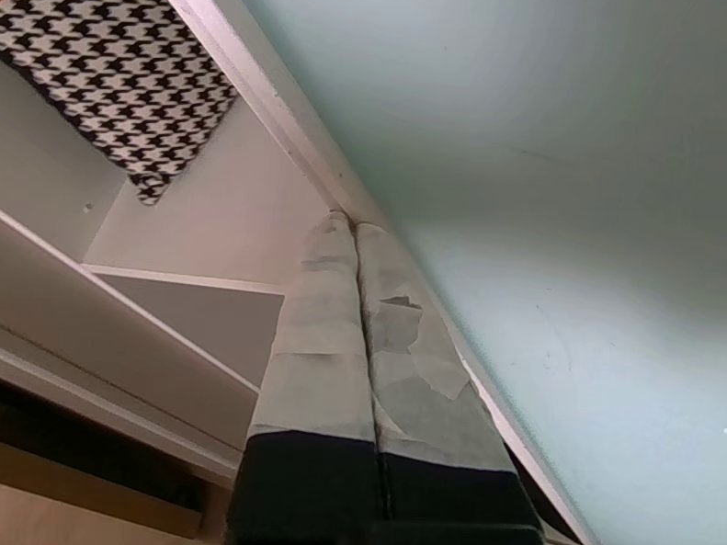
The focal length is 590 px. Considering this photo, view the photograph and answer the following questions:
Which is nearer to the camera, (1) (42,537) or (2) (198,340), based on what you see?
(2) (198,340)

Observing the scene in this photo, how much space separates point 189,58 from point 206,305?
0.328 meters

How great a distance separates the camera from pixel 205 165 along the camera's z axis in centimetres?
57.6

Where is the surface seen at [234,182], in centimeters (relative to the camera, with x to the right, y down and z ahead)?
(-11.9, -8.3, 53.5)

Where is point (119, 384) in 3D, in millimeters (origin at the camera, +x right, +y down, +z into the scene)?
(-284, 131, 664)

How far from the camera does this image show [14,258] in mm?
541

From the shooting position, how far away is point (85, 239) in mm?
586

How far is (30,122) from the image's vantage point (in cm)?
52.1

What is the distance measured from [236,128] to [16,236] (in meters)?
0.239

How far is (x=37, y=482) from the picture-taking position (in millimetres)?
707

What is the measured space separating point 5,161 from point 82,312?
7.23 inches

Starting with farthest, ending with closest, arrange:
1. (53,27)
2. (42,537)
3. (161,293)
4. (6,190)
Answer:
1. (42,537)
2. (161,293)
3. (6,190)
4. (53,27)

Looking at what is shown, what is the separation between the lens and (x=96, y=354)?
0.634m

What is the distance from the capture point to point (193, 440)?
76.9 centimetres

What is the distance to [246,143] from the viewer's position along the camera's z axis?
555 millimetres

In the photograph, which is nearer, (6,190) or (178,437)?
(6,190)

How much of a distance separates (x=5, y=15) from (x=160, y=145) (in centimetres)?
16.5

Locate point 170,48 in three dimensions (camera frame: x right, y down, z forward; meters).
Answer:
(-0.170, -0.198, 0.504)

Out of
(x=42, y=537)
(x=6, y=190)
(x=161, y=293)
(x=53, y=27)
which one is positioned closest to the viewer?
(x=53, y=27)

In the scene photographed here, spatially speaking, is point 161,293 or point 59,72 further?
point 161,293

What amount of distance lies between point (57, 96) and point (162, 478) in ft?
2.175

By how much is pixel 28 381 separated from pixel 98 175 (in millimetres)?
221

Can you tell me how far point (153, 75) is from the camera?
1.644 feet
